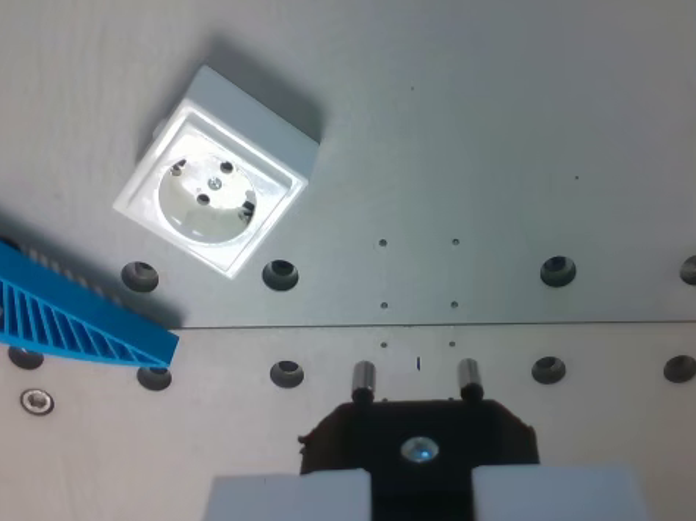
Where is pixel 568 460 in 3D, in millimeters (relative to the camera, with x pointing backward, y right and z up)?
(-497, 121, -109)

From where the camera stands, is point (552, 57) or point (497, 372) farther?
point (497, 372)

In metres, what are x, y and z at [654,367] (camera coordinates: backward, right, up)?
(-0.468, 0.159, -0.055)

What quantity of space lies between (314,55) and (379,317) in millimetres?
136

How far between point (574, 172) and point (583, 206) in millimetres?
18

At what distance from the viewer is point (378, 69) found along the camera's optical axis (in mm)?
400

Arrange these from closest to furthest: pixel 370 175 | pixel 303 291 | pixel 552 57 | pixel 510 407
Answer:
pixel 552 57
pixel 370 175
pixel 303 291
pixel 510 407

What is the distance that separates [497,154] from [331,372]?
0.471 feet

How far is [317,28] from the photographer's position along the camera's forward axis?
0.393 metres

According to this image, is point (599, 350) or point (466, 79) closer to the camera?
point (466, 79)

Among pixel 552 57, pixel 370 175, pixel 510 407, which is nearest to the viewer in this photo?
pixel 552 57

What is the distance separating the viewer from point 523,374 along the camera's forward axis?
472 millimetres

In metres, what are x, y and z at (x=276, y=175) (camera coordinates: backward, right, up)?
(-0.373, -0.029, 0.035)

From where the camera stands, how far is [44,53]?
15.88 inches

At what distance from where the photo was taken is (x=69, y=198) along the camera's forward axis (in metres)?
0.434

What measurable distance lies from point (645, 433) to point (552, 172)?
165 millimetres

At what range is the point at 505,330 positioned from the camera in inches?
18.10

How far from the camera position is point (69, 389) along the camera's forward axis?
48.5 centimetres

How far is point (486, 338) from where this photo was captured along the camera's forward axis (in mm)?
462

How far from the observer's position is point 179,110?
1.200 ft

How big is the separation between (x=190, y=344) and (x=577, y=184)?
8.18 inches

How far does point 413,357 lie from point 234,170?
0.469 feet

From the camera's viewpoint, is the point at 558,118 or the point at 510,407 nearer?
the point at 558,118
